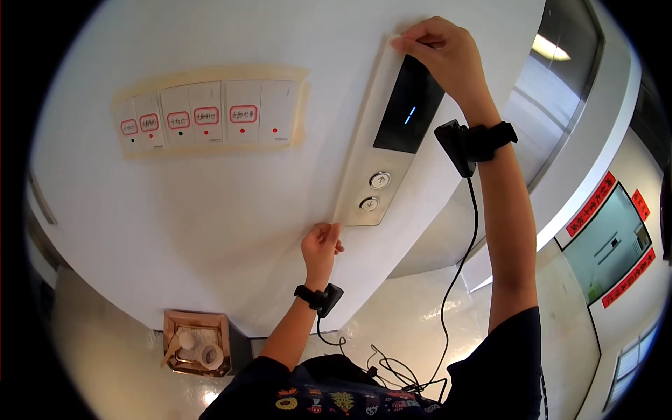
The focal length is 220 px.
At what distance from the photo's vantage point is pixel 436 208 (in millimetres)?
449

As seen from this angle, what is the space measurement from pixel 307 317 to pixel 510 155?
38.1 cm

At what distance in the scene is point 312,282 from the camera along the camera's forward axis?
361 millimetres

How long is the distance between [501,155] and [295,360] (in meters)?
0.44

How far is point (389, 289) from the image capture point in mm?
1647

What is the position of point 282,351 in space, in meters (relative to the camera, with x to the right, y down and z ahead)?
(-0.120, 0.243, 0.305)

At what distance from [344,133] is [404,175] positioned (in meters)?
0.13

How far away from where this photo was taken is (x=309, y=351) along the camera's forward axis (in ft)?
4.25

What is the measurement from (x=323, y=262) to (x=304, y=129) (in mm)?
221

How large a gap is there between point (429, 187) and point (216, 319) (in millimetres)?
870

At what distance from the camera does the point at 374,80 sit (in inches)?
8.33

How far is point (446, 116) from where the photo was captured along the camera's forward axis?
0.782 ft

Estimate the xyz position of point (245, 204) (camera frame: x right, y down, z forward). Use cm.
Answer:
(-17.0, -1.3, 31.9)

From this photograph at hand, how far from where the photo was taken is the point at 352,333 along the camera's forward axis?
1.39 meters

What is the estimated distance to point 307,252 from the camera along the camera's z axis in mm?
368

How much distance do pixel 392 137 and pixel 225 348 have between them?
873 mm

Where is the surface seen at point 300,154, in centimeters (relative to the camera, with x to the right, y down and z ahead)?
(-6.7, -7.8, 27.6)

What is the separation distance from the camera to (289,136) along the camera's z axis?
0.800 ft
